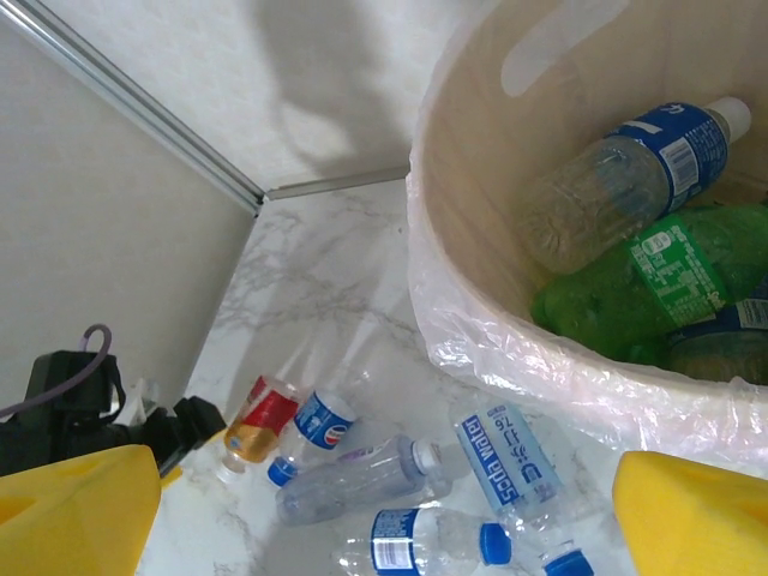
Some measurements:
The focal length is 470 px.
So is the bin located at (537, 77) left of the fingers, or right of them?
right
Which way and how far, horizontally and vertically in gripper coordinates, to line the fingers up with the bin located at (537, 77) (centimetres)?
right 8.9 centimetres, up 7.1 centimetres
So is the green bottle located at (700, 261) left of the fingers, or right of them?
right
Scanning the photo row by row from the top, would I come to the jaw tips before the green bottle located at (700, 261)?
no
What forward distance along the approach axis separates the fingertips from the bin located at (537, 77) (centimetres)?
approximately 24.3 centimetres
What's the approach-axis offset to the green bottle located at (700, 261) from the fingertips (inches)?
approximately 6.4 inches
